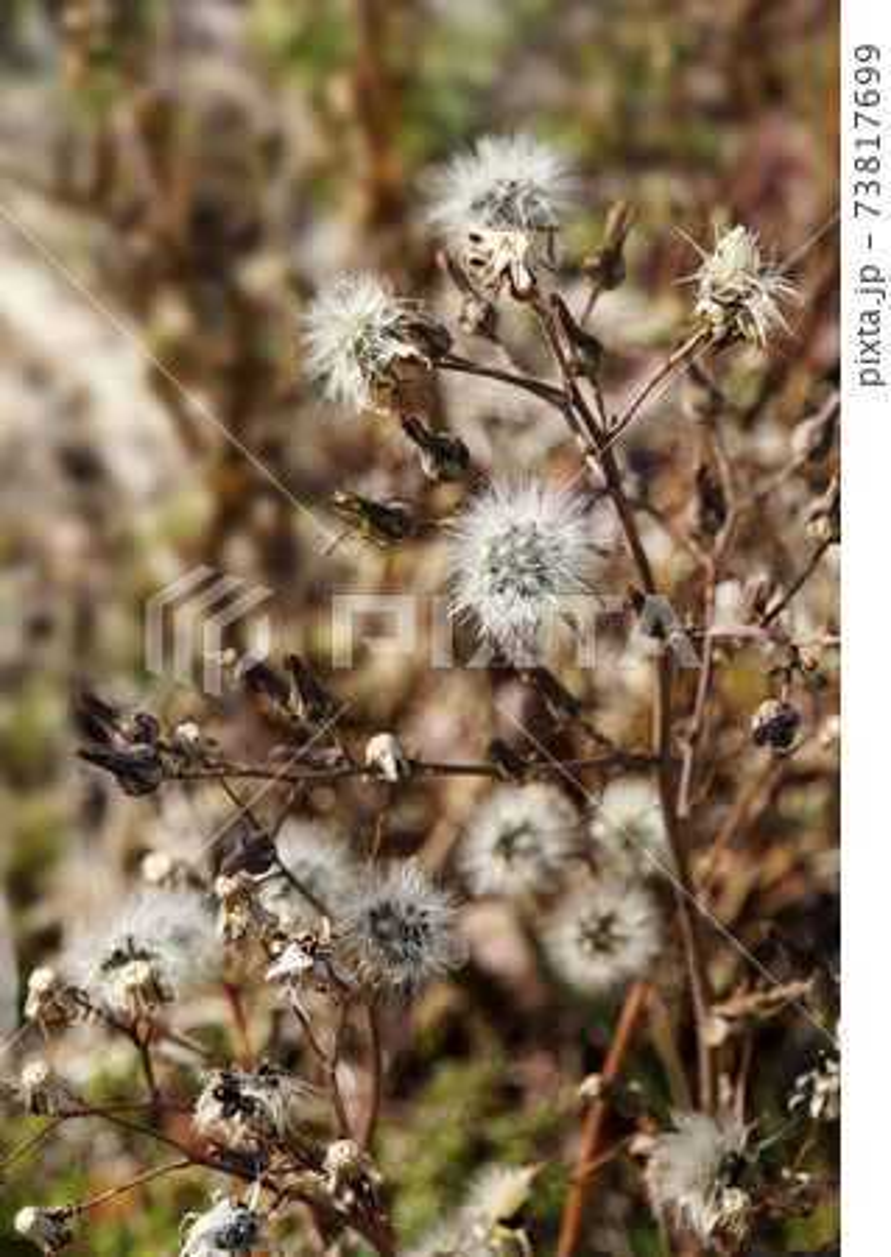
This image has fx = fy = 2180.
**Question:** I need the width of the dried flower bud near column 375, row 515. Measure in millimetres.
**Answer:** 7 mm

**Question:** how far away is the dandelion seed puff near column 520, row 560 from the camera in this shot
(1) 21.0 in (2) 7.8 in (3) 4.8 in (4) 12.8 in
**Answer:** 4

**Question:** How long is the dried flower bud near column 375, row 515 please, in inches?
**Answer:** 0.5 in

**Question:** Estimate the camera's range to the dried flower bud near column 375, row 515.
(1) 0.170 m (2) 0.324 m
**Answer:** 2

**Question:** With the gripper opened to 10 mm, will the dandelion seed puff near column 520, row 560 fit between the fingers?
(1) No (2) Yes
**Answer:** 1

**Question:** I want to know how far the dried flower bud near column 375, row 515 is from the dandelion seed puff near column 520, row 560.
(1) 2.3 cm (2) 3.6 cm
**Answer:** 1

